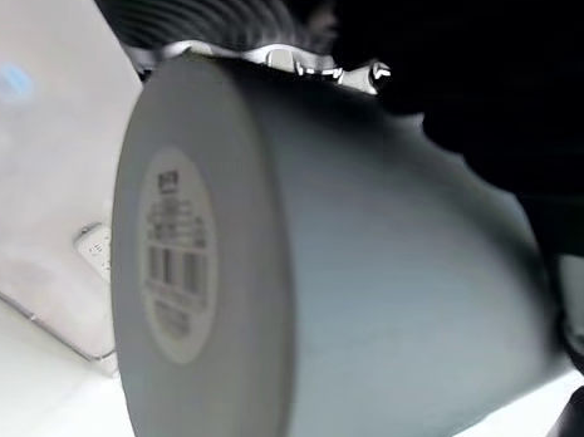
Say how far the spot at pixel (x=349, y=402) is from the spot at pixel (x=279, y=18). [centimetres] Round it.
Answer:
About 7 centimetres.
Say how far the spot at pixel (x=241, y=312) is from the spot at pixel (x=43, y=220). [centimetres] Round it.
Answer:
About 79 centimetres.
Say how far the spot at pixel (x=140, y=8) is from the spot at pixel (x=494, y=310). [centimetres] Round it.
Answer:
About 8 centimetres.
